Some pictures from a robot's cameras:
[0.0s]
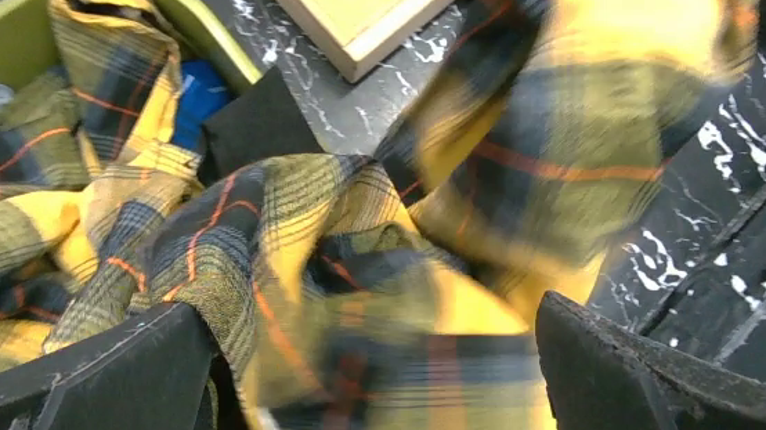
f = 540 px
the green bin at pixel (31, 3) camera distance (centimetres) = 29.7
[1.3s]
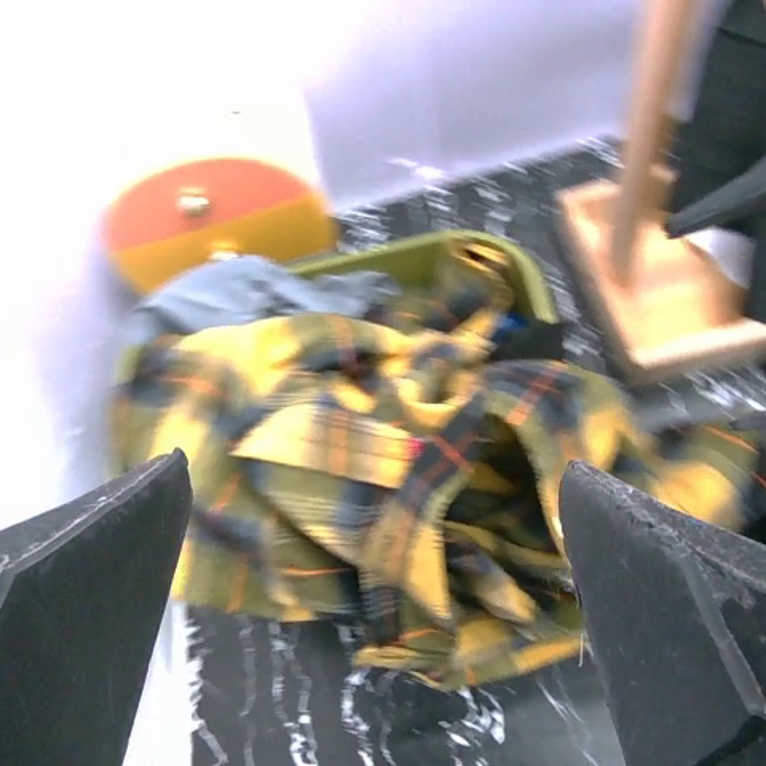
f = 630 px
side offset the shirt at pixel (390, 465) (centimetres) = 0.8 to the right
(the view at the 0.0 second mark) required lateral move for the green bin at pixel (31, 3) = left
